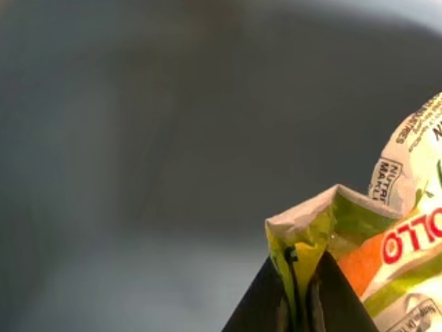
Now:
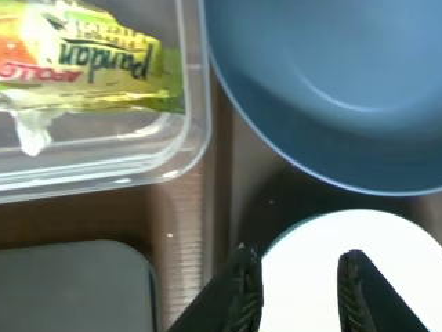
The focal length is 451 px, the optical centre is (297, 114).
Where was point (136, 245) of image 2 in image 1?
out of view
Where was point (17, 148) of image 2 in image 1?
out of view
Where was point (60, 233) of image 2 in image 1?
out of view
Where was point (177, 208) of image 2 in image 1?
out of view
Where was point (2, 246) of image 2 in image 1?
out of view
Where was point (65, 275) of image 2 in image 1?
out of view
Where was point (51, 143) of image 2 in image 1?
out of view
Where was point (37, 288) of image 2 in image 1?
out of view
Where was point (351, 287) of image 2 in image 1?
on the gripper
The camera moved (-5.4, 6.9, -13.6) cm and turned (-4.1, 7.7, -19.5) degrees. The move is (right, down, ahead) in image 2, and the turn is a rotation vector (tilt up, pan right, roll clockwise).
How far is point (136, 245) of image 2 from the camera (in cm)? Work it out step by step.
Same point in image 1: out of view, so can't triangulate
Depth ≈ 25.0 cm
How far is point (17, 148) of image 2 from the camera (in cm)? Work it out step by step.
Same point in image 1: out of view, so can't triangulate
Depth ≈ 23.6 cm
